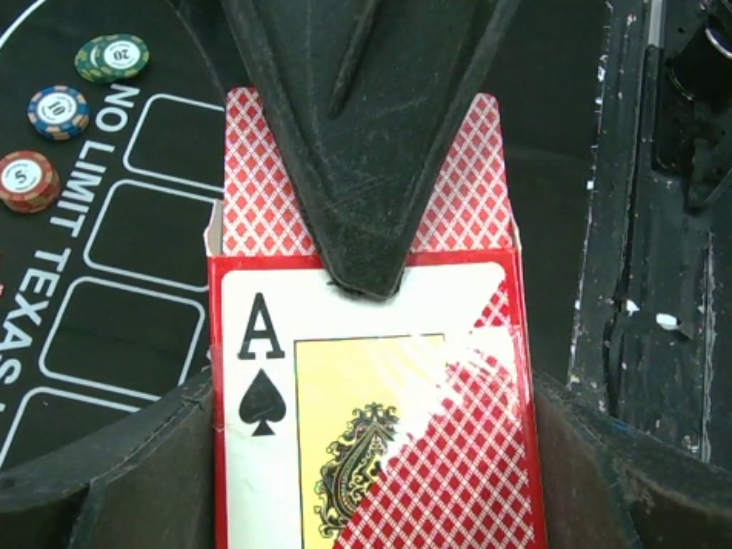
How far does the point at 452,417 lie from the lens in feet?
0.383

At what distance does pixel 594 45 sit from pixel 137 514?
562mm

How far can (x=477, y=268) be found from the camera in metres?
0.127

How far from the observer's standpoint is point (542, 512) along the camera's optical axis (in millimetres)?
114

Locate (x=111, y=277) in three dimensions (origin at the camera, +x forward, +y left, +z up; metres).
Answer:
(0.422, 0.176, -0.003)

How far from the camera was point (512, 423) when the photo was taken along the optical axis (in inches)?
4.63

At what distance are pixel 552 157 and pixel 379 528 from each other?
16.90 inches

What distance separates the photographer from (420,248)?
0.128 m

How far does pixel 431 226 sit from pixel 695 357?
38.7cm

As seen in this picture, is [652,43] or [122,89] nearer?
[122,89]

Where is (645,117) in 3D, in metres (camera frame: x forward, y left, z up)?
(0.512, -0.240, 0.134)

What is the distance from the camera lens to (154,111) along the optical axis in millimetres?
474

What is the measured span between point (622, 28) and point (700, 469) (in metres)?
0.564

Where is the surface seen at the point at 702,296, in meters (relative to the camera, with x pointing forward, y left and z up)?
(0.453, -0.260, -0.017)

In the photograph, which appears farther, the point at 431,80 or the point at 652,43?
the point at 652,43

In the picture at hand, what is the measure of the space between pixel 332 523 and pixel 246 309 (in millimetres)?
44

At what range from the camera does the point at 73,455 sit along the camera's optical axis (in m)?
0.088

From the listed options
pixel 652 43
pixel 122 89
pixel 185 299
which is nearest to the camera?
pixel 185 299

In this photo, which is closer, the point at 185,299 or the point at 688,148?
the point at 185,299

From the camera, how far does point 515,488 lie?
0.114m

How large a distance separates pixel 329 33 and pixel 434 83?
0.022 metres

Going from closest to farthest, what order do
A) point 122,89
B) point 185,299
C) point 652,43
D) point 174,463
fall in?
point 174,463 → point 185,299 → point 122,89 → point 652,43

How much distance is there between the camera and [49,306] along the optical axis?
411 mm
